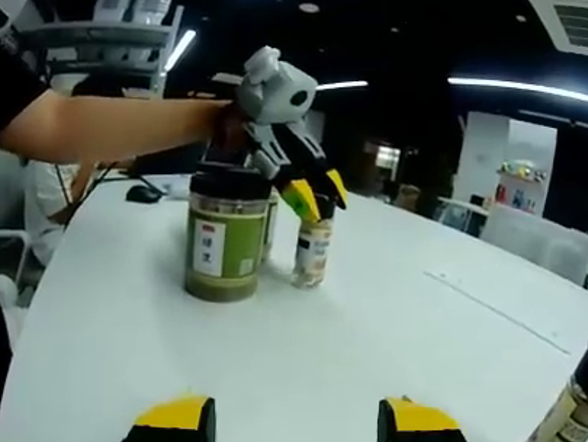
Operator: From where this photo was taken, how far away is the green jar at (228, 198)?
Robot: That's 27.4 cm.
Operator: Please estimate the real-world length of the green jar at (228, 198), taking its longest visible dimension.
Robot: Roughly 13.3 cm at its longest.
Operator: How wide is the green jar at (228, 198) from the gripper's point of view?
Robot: About 7.5 cm across.
